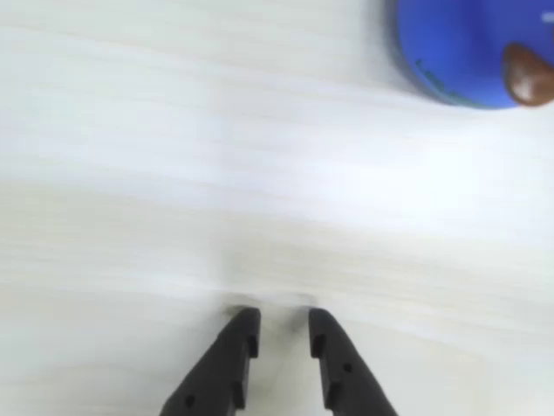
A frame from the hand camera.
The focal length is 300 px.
what's the real distance the surface at (84, 47) to the surface at (530, 246)
Answer: Roughly 21 cm
Work out how far the surface at (165, 238) is from the camera's viewpoint.
Answer: Roughly 13 cm
Roughly how far is the surface at (31, 371) from the surface at (73, 77) in the actual scene?
Answer: Roughly 12 cm
Where along the depth axis is the surface at (493, 326), counting from the camera?
Answer: Roughly 14 cm
closer one? the surface at (31, 371) / the surface at (530, 246)
Answer: The surface at (31, 371)
I want to know how far the surface at (73, 77) is from the camera.
Answer: Roughly 12 cm
